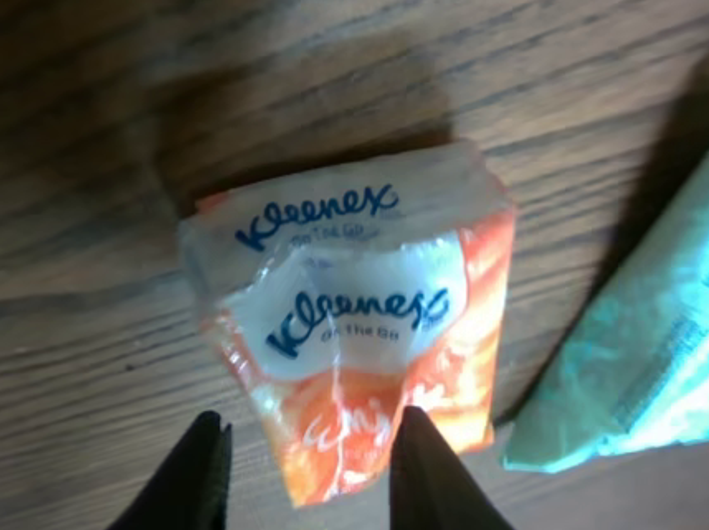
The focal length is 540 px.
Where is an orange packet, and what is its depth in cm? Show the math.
Position in the image: (346, 256)
Edges: (226, 359), (505, 284)
Apparent size = √((505 - 226)² + (359 - 284)²) = 289 px
True size ≈ 4.9 cm
Depth = focal length · true size / apparent size = 540 · 4.9 / 289 = 9.2 cm
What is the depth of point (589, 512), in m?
0.26
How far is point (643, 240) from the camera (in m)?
0.13
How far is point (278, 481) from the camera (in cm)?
17.6
